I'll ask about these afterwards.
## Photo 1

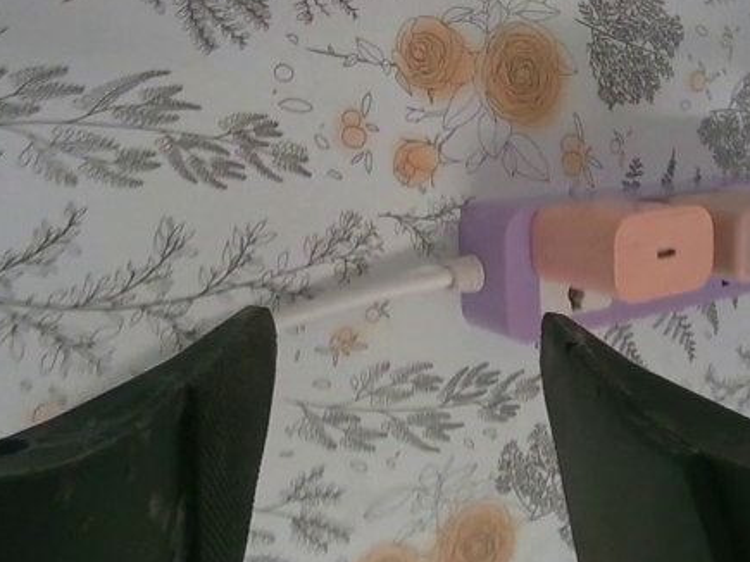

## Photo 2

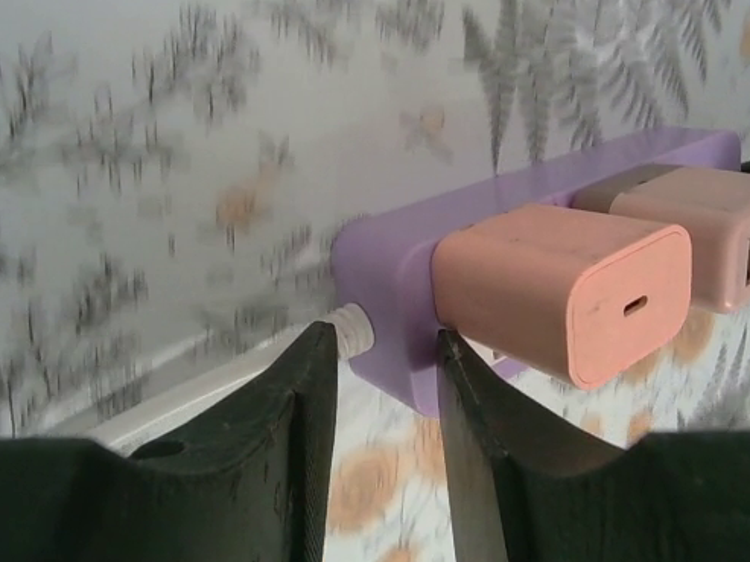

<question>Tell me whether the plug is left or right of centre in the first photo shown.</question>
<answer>right</answer>
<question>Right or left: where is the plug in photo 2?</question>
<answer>right</answer>
